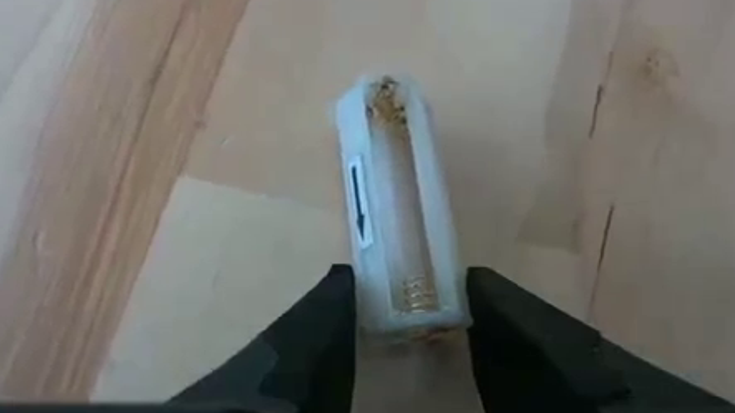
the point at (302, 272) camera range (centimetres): 11
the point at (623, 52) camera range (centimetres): 14
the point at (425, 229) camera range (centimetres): 10
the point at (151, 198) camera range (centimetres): 12
